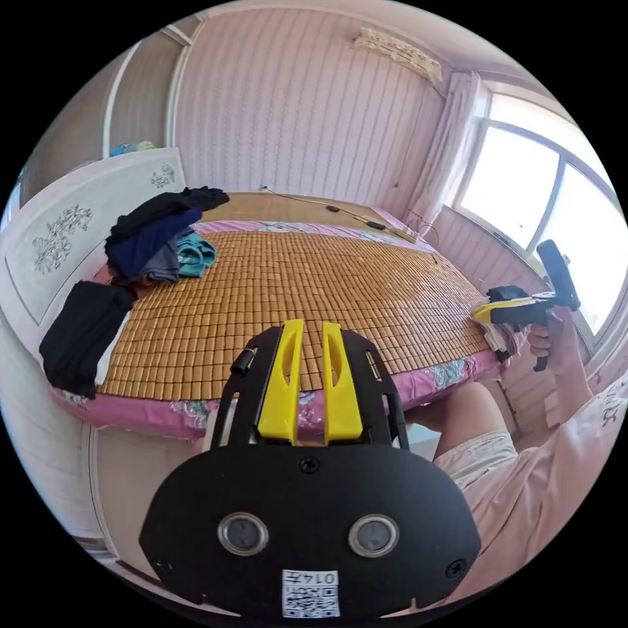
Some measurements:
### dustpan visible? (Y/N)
N.

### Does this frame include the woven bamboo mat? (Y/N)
Y.

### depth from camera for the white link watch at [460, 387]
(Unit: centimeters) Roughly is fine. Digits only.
Not in this picture.

